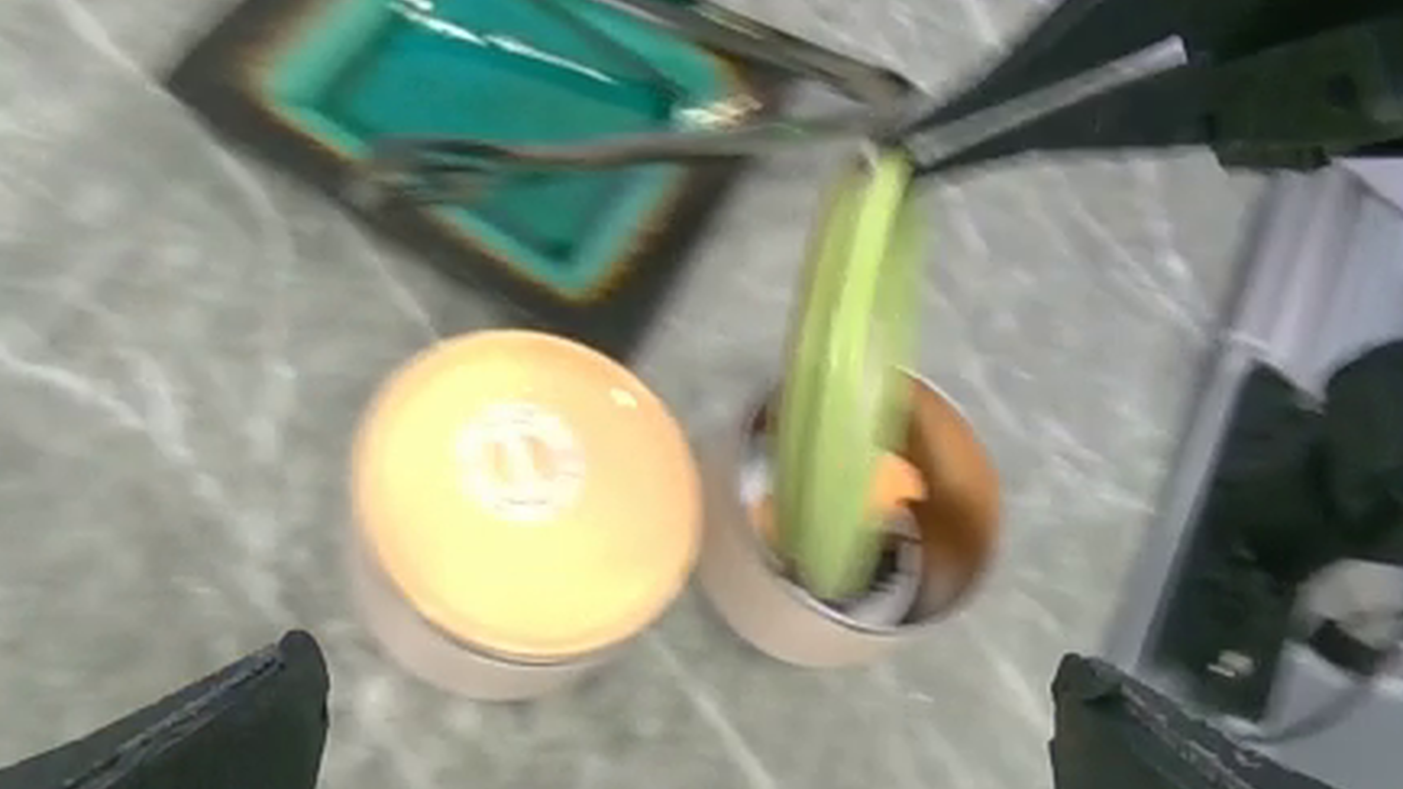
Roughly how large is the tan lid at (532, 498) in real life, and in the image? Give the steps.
Real span ~ 11.5 cm
Endpoints: (415, 362), (642, 627)
Span in pixels = sqrt((642 - 415)**2 + (627 - 362)**2) = 349 px
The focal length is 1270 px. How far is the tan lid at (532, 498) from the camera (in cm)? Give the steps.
Distance from the camera = focal length * real span / span in pixels = 1270 * 11.5 / 349 = 41.8 cm
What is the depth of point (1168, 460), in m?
0.638
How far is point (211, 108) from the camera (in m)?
0.477
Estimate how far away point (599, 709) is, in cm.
47.6
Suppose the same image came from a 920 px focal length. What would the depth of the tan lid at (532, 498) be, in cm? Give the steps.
Distance from the camera = focal length * real span / span in pixels = 920 * 11.5 / 349 = 30.3 cm
